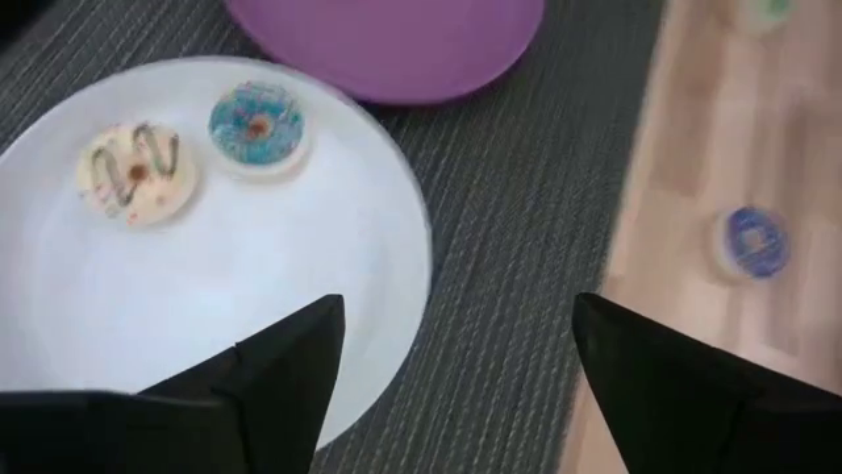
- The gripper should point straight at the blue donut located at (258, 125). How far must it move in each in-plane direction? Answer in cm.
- 9.4 centimetres to the left, 3.7 centimetres up
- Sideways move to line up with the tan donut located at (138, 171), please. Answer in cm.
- 14.3 centimetres to the left
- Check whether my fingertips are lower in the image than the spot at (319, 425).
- no
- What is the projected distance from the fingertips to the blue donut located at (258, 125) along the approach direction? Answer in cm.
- 12.3 centimetres
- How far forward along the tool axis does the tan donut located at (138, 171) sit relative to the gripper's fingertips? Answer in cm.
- 9.8 centimetres
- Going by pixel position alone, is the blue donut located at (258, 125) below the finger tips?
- no
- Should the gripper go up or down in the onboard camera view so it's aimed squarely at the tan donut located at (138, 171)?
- up
